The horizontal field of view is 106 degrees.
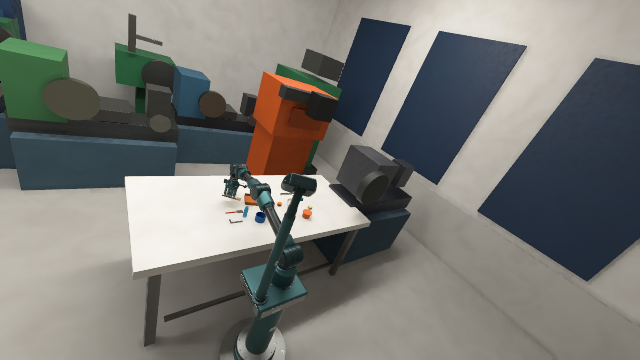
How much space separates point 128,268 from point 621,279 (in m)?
4.694

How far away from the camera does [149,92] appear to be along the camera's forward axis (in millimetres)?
2603

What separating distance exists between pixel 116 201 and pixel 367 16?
16.993 feet

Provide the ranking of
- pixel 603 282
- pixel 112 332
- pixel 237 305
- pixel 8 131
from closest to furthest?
pixel 112 332
pixel 237 305
pixel 8 131
pixel 603 282

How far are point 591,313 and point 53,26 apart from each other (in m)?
7.530

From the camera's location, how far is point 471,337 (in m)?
2.657

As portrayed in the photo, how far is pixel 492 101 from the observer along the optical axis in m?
3.277

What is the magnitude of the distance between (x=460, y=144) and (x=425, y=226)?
1.380m

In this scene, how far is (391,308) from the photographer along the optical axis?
8.591 feet

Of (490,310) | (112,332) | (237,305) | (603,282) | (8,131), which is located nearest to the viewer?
(112,332)

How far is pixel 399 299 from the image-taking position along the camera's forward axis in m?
2.772

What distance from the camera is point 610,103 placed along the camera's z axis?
2.486 meters

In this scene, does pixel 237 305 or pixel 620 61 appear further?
pixel 620 61

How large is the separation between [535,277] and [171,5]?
254.92 inches

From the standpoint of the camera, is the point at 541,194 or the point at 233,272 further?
the point at 541,194

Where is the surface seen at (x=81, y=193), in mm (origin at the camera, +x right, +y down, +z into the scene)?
(-2465, 140, 2508)

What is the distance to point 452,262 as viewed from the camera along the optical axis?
3.647 metres

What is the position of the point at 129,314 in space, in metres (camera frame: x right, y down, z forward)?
(-1.366, 0.964, 1.740)

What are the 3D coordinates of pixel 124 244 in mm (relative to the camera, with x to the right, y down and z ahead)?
(-1763, 582, 2188)

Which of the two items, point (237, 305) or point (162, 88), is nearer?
point (237, 305)

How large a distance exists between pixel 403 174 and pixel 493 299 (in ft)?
6.986

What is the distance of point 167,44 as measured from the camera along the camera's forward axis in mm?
4153

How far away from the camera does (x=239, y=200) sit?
1.919 m
